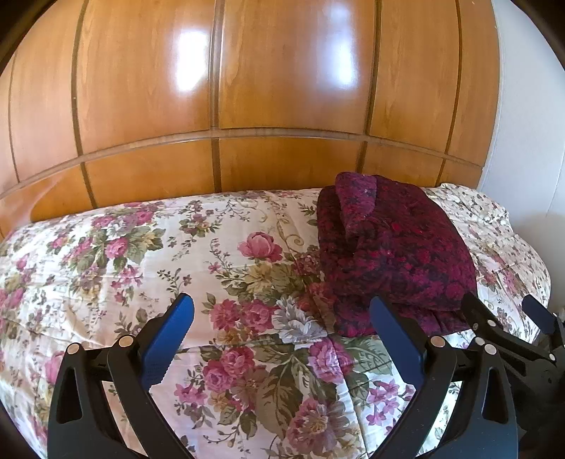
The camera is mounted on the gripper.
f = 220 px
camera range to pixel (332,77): 0.43m
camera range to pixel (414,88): 0.46m
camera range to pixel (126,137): 0.39m
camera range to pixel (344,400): 0.16m
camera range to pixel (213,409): 0.14m
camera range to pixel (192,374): 0.17m
